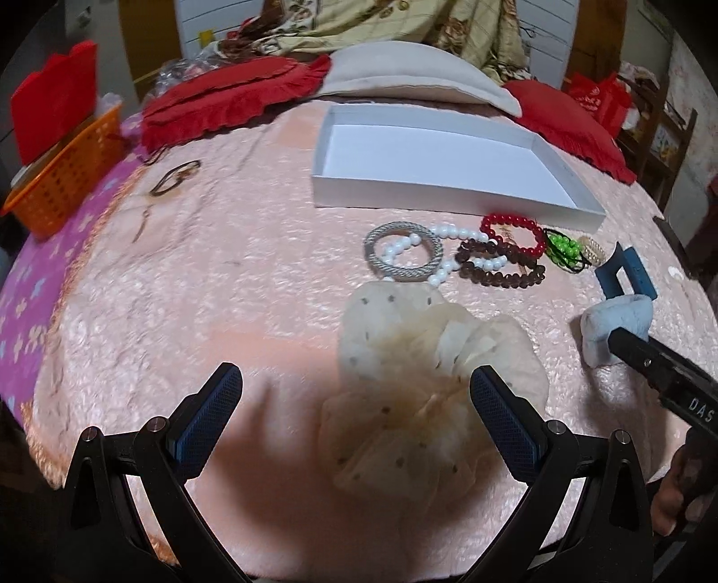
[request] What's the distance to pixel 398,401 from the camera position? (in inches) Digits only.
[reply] 5
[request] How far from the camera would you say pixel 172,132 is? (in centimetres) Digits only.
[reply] 33
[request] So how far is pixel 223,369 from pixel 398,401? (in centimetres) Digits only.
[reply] 8
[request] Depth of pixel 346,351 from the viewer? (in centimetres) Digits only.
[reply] 14
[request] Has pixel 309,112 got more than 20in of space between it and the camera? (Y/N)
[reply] N
